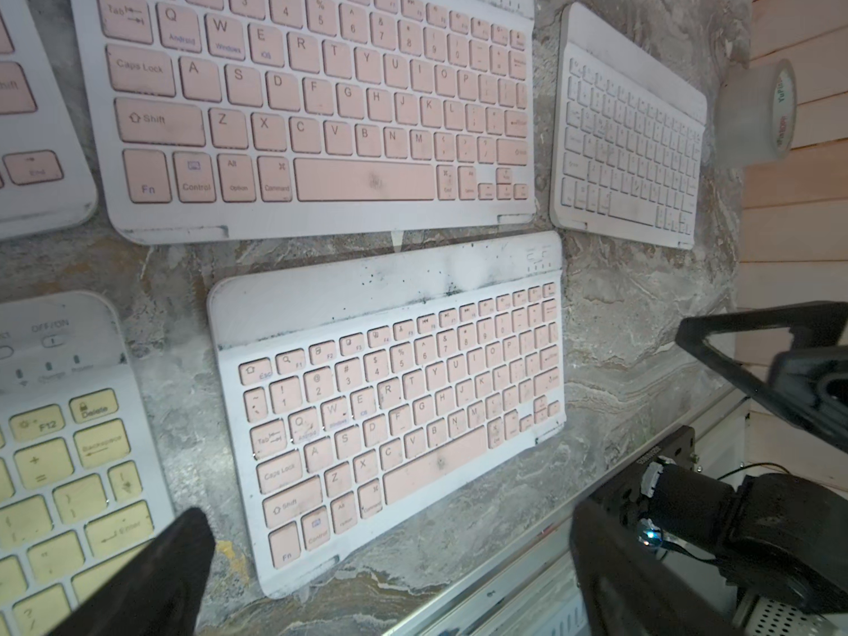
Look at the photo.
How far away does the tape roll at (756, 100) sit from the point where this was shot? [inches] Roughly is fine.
15
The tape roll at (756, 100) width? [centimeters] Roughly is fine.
9
